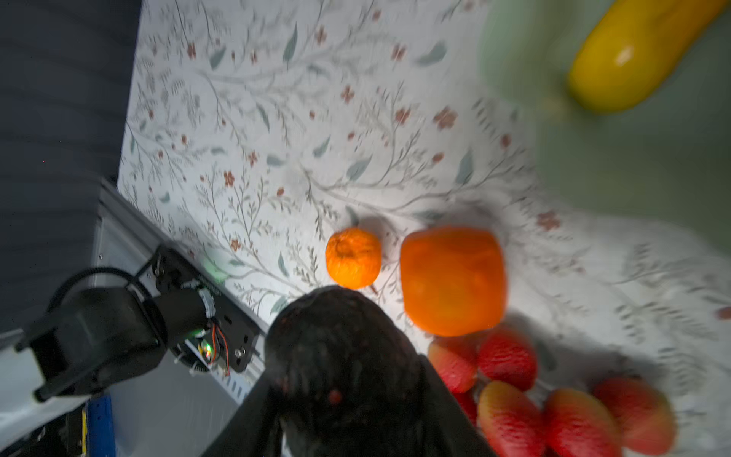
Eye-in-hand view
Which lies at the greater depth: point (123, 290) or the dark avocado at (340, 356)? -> point (123, 290)
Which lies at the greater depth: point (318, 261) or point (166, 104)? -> point (166, 104)
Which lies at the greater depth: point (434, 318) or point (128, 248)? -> point (128, 248)
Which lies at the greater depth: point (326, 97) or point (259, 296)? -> point (259, 296)
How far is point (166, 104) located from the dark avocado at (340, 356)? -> around 43.4 centimeters
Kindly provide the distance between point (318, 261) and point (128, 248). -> around 38.0 centimeters
